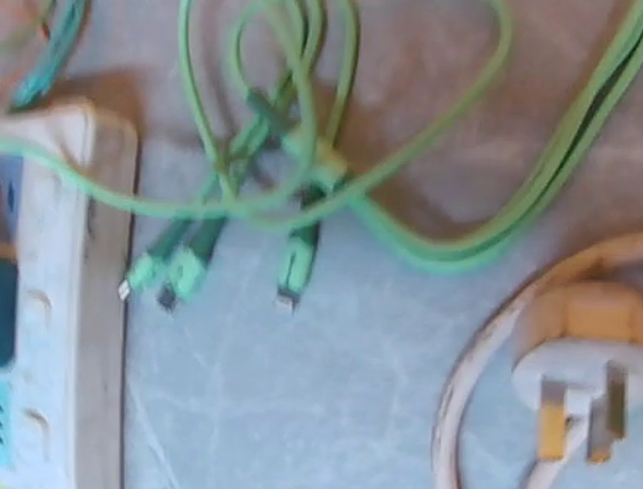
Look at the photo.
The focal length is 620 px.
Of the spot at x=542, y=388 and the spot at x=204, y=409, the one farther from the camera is the spot at x=204, y=409.
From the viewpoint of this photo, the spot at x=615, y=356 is 12.5 cm away.
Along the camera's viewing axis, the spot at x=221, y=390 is 19.8 cm out.
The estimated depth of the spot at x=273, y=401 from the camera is 19.1 cm.
